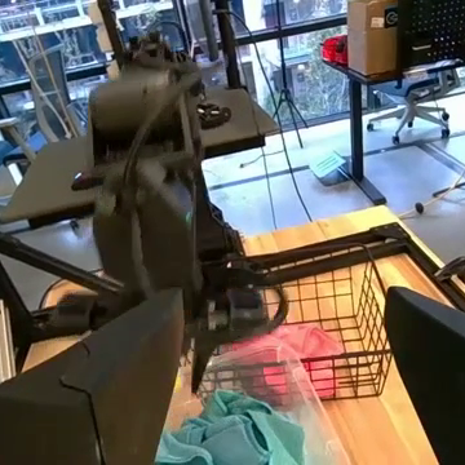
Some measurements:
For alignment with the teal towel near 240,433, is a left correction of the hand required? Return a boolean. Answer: true
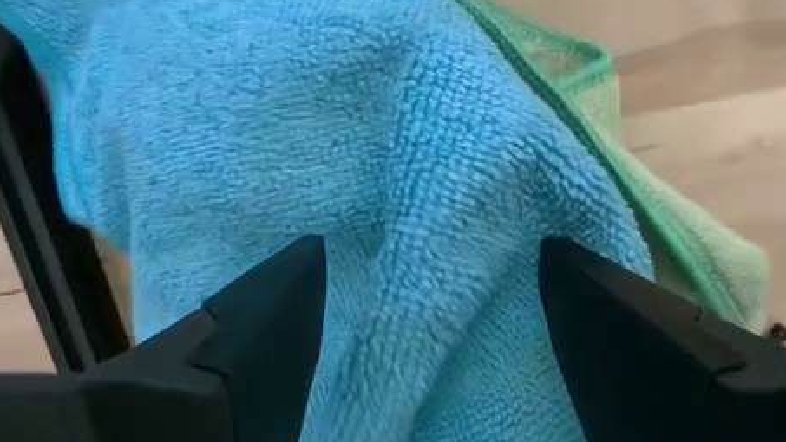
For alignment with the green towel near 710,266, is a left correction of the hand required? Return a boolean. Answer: false
